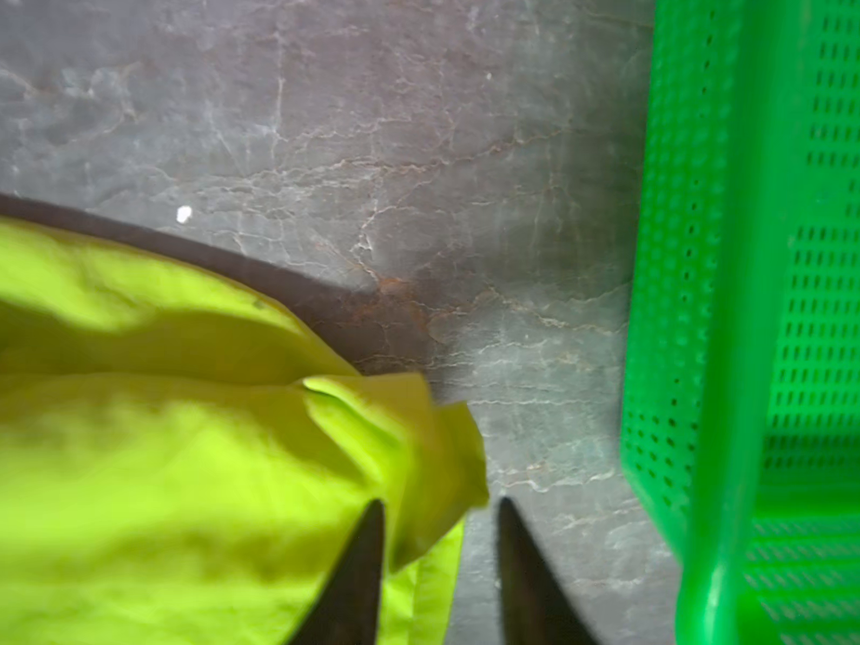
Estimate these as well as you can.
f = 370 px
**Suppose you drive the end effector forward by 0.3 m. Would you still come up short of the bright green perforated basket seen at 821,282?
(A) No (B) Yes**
A

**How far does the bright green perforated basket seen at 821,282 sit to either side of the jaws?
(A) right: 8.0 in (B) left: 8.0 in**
A

